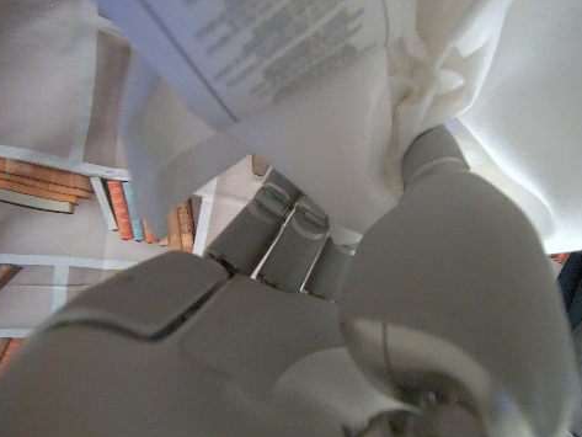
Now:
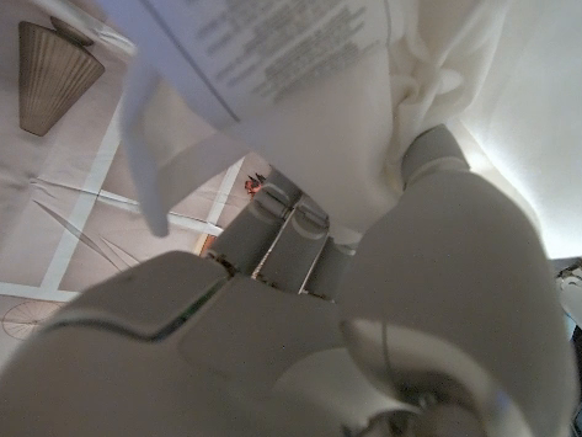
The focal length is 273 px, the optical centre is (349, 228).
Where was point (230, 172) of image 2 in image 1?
hidden
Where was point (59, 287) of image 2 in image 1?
hidden
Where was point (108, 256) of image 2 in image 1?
hidden
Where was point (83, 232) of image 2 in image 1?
hidden
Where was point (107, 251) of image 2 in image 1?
hidden
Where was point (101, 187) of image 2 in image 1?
hidden
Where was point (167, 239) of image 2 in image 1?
hidden
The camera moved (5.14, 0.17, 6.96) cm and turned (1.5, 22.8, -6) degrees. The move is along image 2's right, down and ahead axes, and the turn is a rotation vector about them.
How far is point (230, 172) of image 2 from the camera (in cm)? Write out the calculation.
Same point in image 1: hidden, so can't triangulate
Depth: about 51.1 cm
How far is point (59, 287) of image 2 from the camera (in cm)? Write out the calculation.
Same point in image 1: hidden, so can't triangulate
Depth: about 41.2 cm
